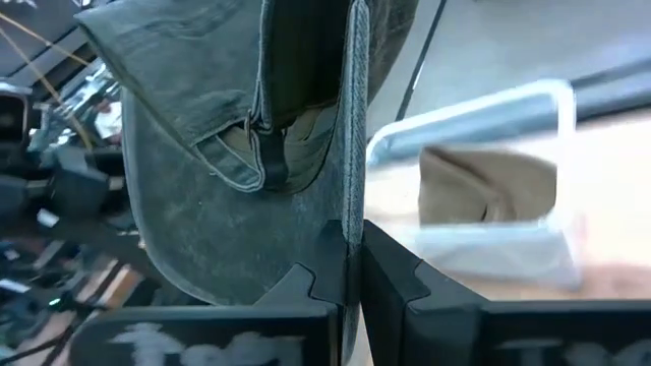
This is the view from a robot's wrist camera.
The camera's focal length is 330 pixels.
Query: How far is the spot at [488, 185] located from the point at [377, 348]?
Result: 38 centimeters
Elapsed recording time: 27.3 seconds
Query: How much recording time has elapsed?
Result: The elapsed recording time is 27.3 seconds.
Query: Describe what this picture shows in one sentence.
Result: A black robot gripper holds a dark fabric cap by its edge, with a clear or white container holding a brown item to the right and a blurry jumble of equipment and cables to the left.
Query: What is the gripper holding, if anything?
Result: The gripper is pinching the edge of a dark grey-green fabric cap.
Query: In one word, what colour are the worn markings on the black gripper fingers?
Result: White
